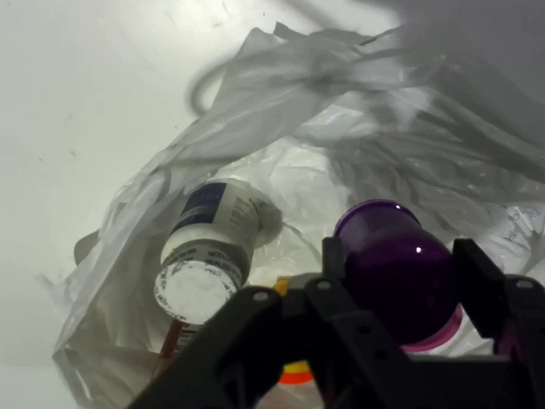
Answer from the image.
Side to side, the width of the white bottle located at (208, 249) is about 46 millimeters.
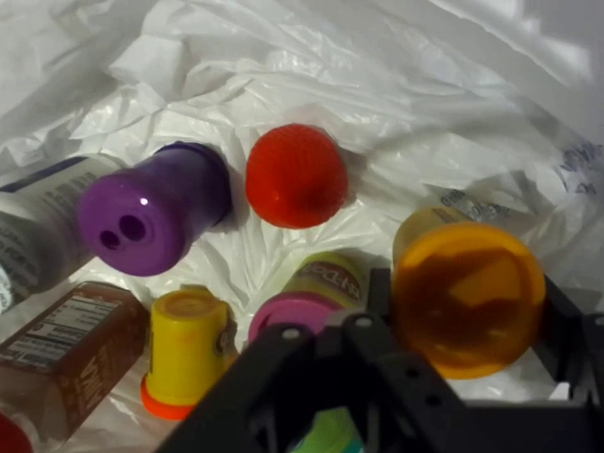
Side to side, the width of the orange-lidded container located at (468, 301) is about 46 millimeters.
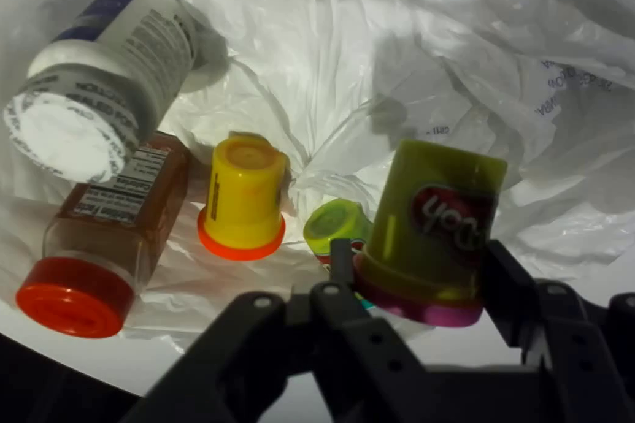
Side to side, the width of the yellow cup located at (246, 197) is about 39 millimeters.
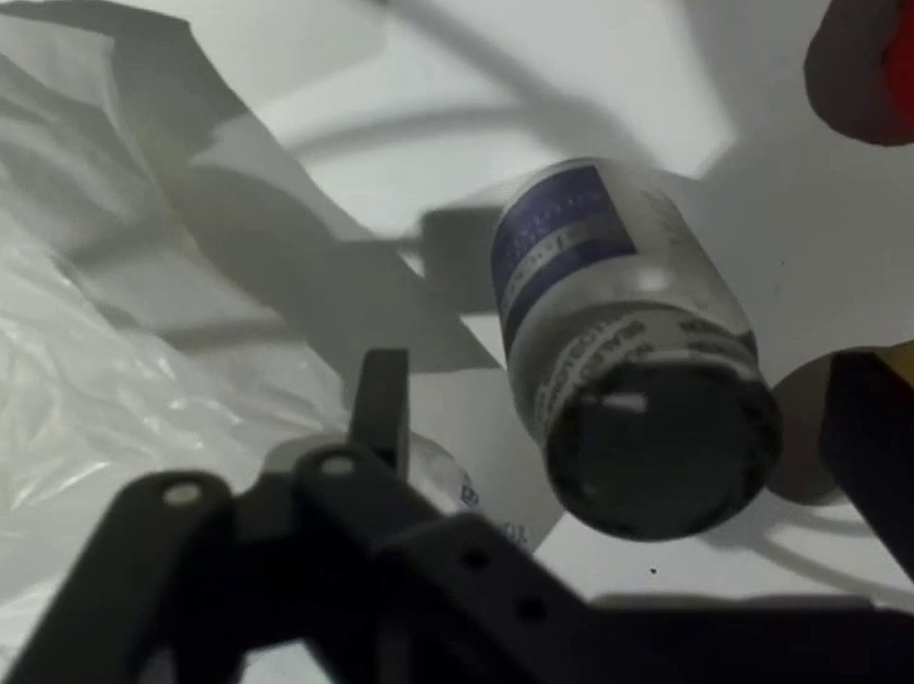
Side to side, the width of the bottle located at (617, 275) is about 45 millimeters.
